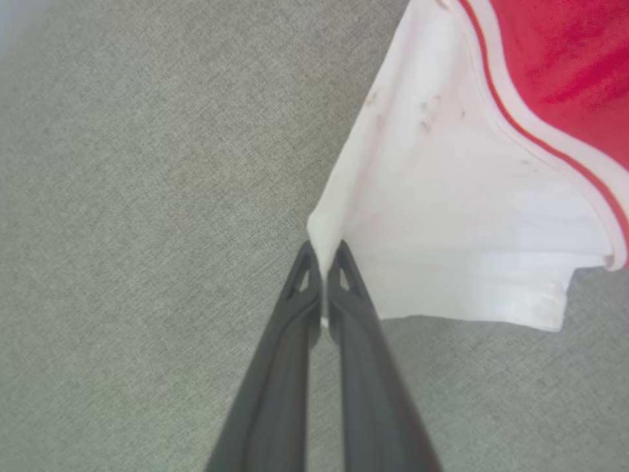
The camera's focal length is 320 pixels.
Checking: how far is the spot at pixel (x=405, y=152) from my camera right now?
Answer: 14.2 centimetres, roughly.
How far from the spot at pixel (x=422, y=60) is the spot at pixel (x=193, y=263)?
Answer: My estimate is 15.0 centimetres.
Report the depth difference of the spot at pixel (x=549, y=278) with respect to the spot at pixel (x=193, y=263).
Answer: Something like -2.9 centimetres.
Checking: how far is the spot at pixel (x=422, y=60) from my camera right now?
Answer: Looks like 13.8 centimetres.
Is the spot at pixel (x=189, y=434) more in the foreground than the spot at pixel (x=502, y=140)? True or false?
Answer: false
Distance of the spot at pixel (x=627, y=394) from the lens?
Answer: 14.1 centimetres or so.
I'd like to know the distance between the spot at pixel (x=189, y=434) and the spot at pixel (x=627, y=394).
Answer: It comes to 22.3 centimetres.
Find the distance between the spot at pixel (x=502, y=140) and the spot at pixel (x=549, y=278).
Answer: I get 6.9 centimetres.
